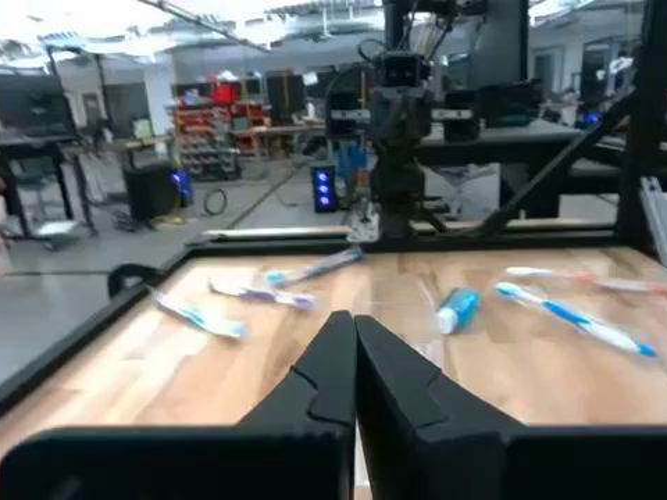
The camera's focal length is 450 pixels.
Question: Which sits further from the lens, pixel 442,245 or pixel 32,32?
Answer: pixel 32,32

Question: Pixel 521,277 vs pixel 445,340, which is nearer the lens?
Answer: pixel 445,340

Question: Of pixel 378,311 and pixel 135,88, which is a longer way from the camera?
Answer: pixel 135,88

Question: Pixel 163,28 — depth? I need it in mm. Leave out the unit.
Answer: 3933

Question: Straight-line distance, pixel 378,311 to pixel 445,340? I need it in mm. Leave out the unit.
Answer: 72

